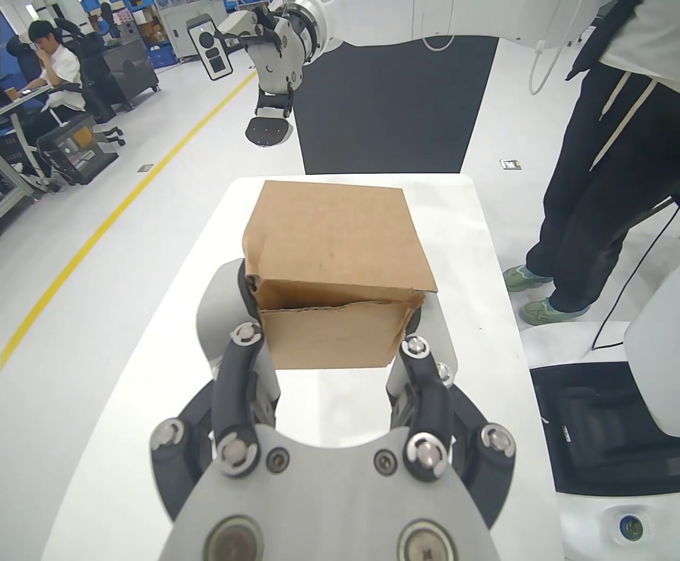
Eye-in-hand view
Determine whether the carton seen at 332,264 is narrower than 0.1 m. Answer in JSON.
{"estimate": true}
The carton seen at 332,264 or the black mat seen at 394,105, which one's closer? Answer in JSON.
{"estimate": "carton"}
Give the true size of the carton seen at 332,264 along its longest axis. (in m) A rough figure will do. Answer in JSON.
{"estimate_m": 0.10}
